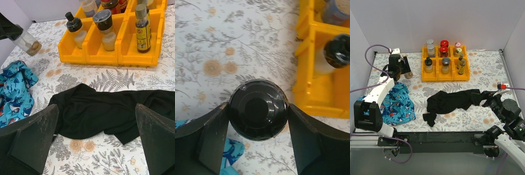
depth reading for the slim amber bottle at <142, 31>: 405 mm.
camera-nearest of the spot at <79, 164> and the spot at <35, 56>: The spot at <79, 164>.
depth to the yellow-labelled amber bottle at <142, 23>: 388 mm.
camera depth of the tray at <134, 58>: 428 mm.
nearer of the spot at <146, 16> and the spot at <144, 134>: The spot at <144, 134>.
